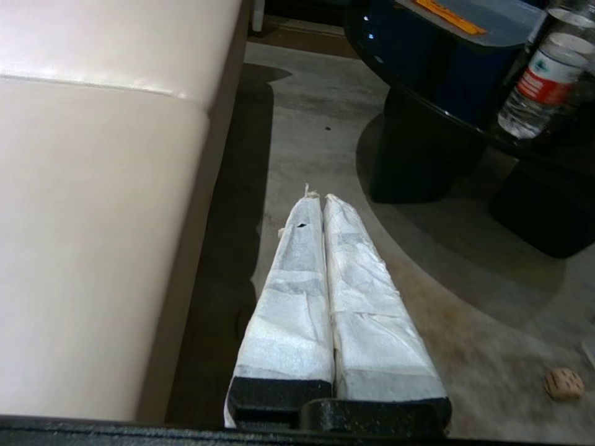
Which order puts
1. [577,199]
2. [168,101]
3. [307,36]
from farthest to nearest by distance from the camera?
[307,36]
[577,199]
[168,101]

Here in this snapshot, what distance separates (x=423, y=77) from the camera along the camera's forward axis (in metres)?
0.741

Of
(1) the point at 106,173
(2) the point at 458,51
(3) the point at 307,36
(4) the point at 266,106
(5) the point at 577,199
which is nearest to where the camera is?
(1) the point at 106,173

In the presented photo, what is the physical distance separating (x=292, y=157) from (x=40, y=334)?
0.996 meters

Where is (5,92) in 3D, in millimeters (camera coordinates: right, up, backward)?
(-387, 173, -518)

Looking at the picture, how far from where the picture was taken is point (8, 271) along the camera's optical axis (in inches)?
12.88

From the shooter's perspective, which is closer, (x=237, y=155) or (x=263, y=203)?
(x=263, y=203)

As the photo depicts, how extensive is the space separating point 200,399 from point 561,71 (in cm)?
76.2

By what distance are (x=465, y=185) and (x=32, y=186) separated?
3.886 ft

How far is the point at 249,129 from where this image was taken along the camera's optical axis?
129.9 cm

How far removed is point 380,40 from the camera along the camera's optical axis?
32.78 inches

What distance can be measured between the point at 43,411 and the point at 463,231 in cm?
108.1

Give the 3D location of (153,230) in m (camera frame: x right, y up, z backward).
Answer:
(-0.144, -0.008, -0.396)

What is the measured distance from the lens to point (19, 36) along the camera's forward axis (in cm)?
62.6

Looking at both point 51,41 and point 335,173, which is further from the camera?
point 335,173

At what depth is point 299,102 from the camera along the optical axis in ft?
4.793

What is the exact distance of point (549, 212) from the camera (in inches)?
42.04

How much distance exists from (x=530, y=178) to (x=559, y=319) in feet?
1.173

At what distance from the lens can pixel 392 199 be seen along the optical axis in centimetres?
114.4

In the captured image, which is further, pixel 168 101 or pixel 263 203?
pixel 263 203

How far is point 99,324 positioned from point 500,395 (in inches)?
31.43

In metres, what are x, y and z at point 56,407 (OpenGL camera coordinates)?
(-0.166, -0.127, -0.268)

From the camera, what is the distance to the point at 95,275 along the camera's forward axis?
1.130ft
